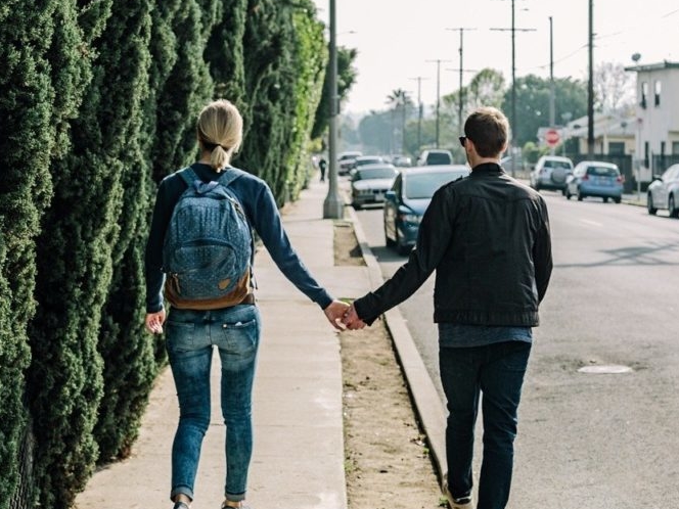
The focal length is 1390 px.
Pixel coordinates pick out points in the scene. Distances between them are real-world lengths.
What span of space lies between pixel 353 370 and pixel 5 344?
6.61m

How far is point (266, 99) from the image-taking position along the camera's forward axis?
24.0m

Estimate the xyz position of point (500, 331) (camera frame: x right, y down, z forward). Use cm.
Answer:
(69, 33, 590)

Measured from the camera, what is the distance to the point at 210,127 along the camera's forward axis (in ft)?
20.2

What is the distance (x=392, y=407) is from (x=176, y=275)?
4.47 m

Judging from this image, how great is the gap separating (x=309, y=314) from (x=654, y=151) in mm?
61842

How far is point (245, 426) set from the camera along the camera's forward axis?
21.1ft

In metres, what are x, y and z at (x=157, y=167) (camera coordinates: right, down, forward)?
(-1.21, -0.58, 9.33)

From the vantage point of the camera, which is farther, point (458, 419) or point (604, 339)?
point (604, 339)

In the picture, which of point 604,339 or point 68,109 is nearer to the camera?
point 68,109

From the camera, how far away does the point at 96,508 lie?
6.90 meters

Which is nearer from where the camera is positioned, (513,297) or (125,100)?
(513,297)

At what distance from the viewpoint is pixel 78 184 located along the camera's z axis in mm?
6624

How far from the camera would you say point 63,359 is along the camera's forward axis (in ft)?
21.0

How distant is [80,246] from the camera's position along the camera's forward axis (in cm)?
655

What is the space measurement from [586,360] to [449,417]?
6239 millimetres

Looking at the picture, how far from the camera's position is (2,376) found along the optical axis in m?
5.54

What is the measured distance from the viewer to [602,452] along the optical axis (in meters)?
8.57

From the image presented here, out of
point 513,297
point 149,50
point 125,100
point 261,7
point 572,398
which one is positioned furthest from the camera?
point 261,7

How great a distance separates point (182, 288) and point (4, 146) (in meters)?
1.00

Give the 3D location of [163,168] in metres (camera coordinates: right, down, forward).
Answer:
(-1.18, -0.58, 9.31)

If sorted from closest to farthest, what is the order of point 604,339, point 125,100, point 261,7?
1. point 125,100
2. point 604,339
3. point 261,7

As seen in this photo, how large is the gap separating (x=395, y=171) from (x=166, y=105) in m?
39.3
